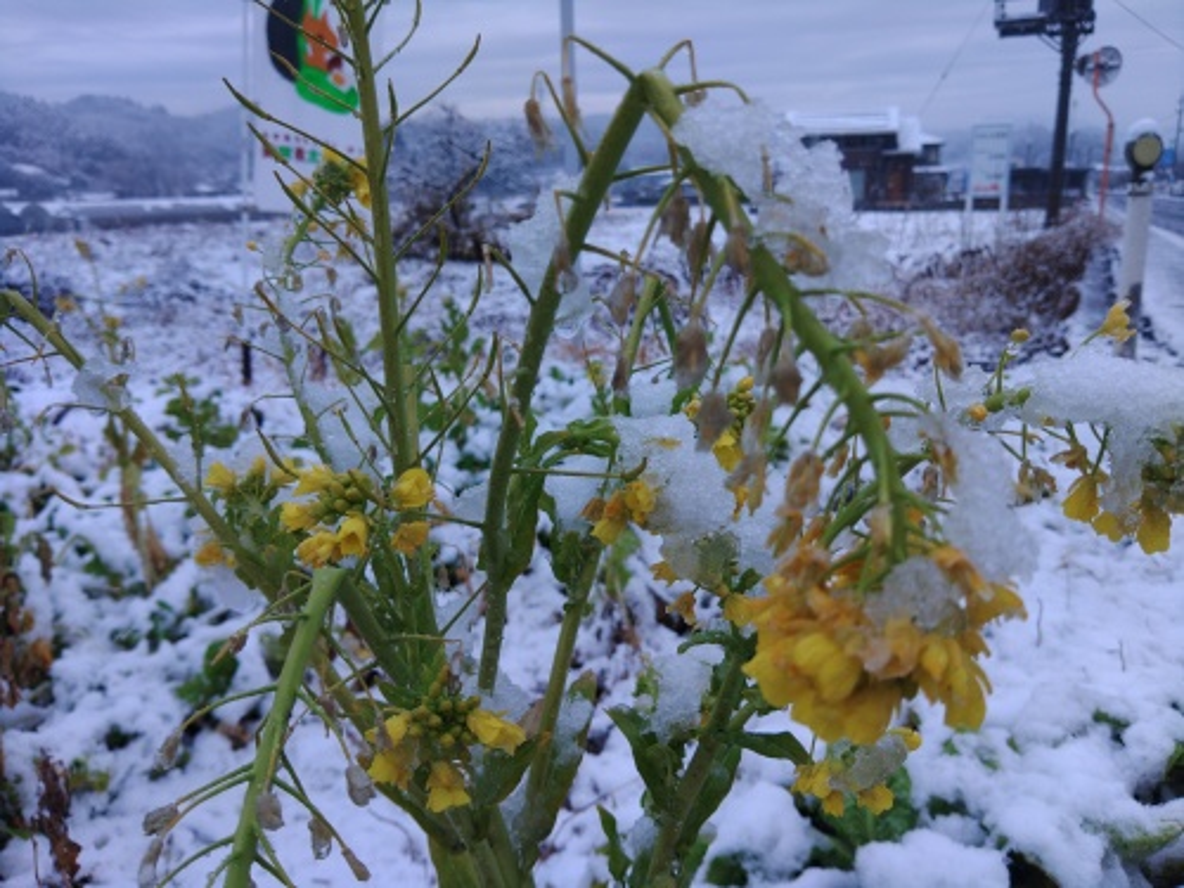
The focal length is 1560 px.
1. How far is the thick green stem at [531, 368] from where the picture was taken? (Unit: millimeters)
Estimated at 474 millimeters.
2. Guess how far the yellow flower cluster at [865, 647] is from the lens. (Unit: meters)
Its depth is about 0.340 meters.
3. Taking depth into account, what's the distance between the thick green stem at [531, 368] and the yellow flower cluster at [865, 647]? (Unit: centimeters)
About 16.9 centimeters.
